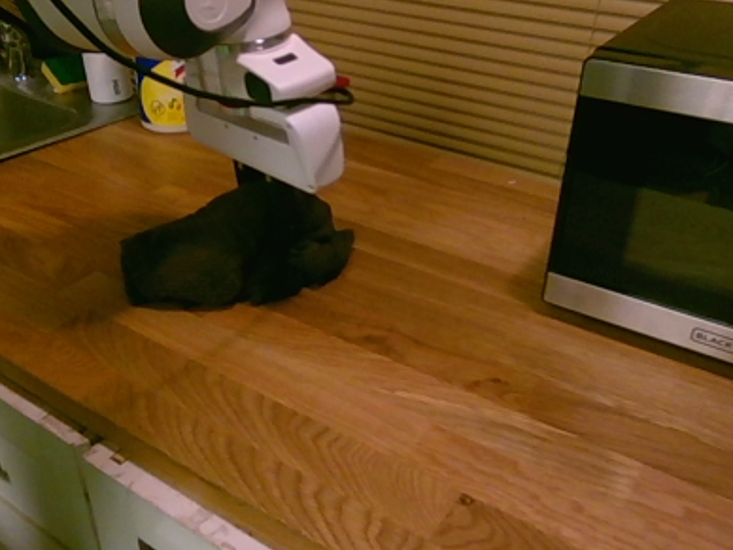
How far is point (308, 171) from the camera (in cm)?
62.7
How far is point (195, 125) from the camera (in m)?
0.746
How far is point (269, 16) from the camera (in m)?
0.613
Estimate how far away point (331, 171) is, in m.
0.640
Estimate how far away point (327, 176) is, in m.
0.639
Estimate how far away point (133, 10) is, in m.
0.517
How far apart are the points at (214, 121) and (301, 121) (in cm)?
13.9
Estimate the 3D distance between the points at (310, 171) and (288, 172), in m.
0.035
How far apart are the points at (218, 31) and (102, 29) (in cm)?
8.5
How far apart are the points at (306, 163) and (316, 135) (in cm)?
2.5
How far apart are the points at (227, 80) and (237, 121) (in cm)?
6.4
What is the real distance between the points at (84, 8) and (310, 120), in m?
0.191
